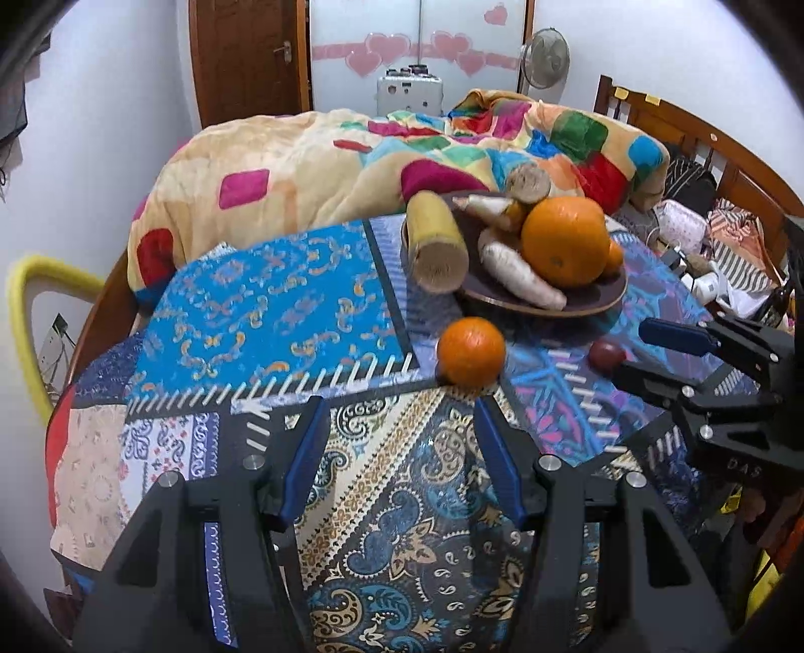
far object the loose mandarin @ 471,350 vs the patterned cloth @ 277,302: The patterned cloth.
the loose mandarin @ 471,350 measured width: 37mm.
